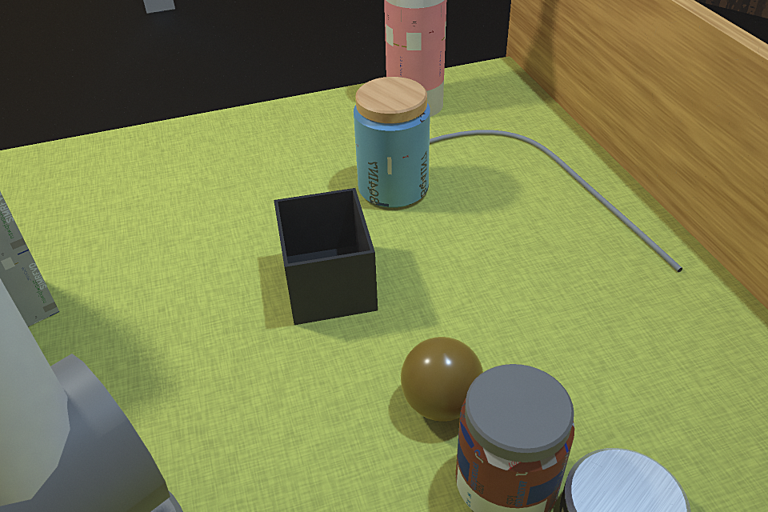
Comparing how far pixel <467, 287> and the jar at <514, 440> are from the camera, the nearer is the jar at <514, 440>.
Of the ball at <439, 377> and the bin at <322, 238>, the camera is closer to the ball.
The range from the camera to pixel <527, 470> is 0.456 meters.
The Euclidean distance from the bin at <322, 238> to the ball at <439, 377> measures 0.241 meters.
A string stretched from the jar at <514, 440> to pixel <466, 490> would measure 0.080 meters.
